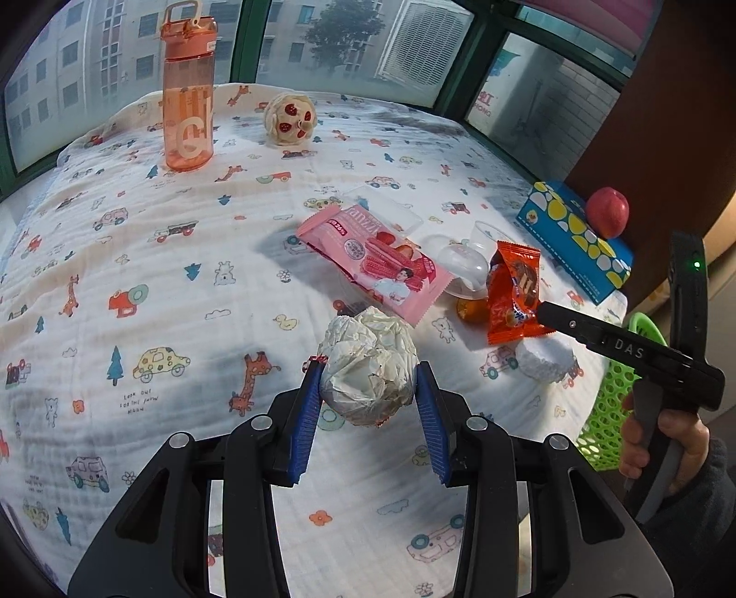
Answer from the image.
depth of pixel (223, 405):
6.5 inches
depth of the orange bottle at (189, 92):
8.6 inches
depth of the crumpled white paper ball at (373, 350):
4.8 inches
